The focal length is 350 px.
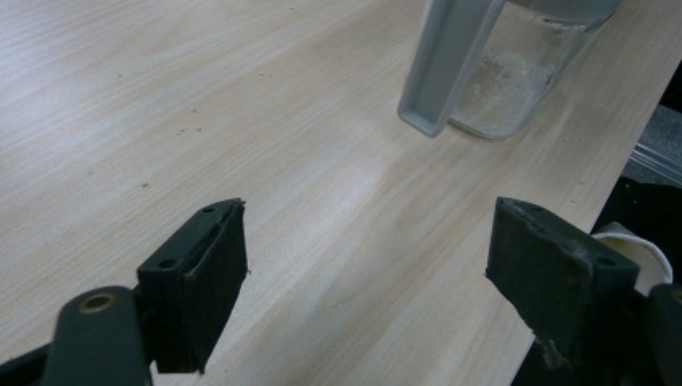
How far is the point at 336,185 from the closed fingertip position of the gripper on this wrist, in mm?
51

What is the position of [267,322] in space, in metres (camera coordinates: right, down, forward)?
(-0.027, 0.047, 0.127)

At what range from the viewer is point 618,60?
0.785ft

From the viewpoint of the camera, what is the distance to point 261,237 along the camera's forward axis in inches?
5.70

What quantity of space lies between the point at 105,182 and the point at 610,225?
12.86 inches

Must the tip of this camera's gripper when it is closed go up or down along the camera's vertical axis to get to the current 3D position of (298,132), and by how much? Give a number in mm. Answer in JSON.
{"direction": "up", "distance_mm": 38}

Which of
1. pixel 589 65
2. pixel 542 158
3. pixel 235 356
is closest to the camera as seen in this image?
pixel 235 356

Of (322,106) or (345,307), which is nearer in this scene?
(345,307)

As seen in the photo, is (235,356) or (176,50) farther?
(176,50)

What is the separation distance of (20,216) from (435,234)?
0.171m

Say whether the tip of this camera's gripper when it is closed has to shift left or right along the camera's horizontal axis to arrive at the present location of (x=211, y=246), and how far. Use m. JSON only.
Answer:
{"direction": "left", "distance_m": 0.037}

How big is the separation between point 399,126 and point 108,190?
14.1 cm

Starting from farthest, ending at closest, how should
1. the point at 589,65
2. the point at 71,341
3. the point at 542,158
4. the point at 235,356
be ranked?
1. the point at 589,65
2. the point at 542,158
3. the point at 235,356
4. the point at 71,341

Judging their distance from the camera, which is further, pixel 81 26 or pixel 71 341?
pixel 81 26

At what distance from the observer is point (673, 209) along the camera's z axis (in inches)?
10.93

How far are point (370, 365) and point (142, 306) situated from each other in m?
0.085

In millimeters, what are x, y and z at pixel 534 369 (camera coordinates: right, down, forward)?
(71, 65, 127)

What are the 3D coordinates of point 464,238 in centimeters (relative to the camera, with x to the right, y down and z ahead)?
(5.4, 2.0, 15.3)

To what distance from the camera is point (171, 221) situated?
0.145 m

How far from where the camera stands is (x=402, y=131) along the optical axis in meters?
0.184

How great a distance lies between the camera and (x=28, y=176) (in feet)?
0.492

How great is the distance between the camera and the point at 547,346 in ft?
0.243

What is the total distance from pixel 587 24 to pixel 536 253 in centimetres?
10.8

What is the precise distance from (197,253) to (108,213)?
0.330 ft

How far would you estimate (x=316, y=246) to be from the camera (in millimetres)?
145

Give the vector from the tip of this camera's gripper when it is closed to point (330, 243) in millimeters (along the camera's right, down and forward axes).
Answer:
(-14, 14, 32)

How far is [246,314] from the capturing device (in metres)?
0.128
